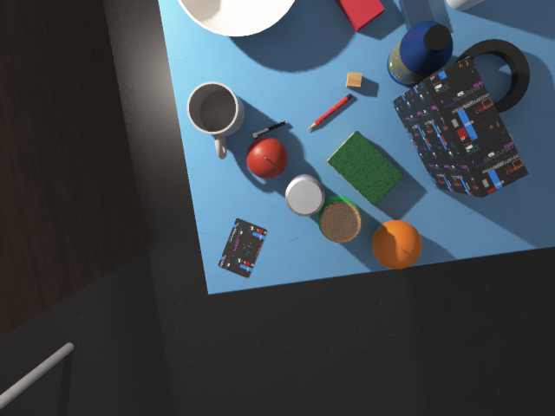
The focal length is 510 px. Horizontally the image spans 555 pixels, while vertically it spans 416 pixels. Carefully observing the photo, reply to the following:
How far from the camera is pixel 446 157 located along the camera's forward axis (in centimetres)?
64.8

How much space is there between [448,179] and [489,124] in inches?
5.00

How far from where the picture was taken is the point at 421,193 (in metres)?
0.798

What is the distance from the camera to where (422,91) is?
0.600 metres

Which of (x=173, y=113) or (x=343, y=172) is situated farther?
(x=173, y=113)

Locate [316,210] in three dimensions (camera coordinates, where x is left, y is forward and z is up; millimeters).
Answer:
(-51, 675, -3)

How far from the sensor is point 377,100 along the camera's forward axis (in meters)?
0.787

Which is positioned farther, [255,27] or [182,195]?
[182,195]

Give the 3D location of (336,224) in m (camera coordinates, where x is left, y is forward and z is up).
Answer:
(-0.083, 0.706, -0.022)

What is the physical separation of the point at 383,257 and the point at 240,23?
0.414m

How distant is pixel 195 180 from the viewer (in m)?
0.814

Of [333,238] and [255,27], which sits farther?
[255,27]

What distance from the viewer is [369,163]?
770 millimetres

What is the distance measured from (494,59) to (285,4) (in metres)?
0.328

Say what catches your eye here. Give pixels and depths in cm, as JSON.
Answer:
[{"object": "jar", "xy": [339, 219], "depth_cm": 70.5}, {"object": "block", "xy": [354, 80], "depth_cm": 76.6}, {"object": "pen", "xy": [331, 111], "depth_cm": 78.5}, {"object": "bottle", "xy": [420, 53], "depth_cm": 63.9}]

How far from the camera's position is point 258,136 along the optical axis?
796 mm

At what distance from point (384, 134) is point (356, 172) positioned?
0.079 meters

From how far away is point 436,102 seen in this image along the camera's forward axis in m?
0.580
